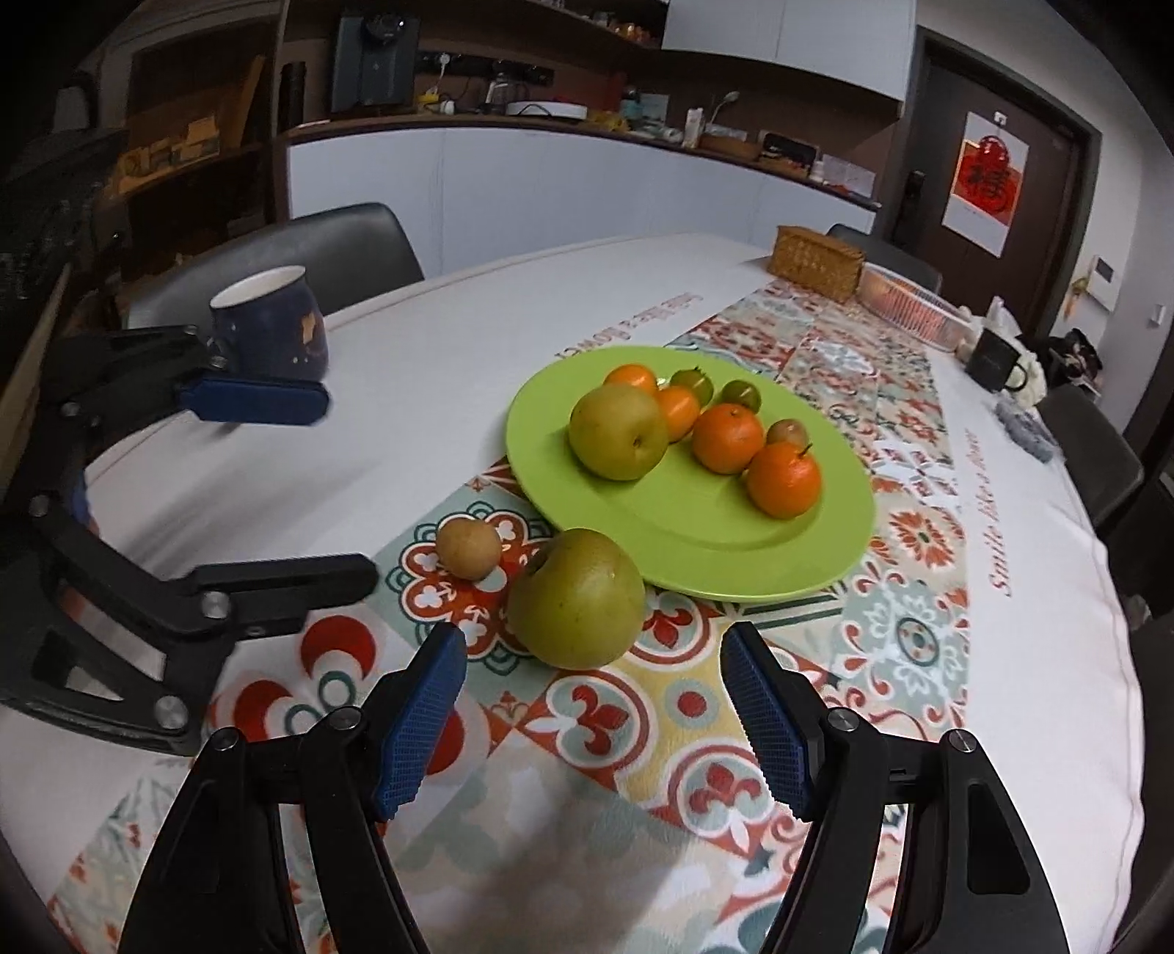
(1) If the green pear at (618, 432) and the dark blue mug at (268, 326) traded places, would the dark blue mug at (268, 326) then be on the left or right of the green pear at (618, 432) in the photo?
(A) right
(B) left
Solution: A
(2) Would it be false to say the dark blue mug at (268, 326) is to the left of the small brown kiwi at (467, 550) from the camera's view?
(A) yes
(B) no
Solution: B
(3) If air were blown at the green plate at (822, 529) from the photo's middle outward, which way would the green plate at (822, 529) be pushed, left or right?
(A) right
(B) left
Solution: A
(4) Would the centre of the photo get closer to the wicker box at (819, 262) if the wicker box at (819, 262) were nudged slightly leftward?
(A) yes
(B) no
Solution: A
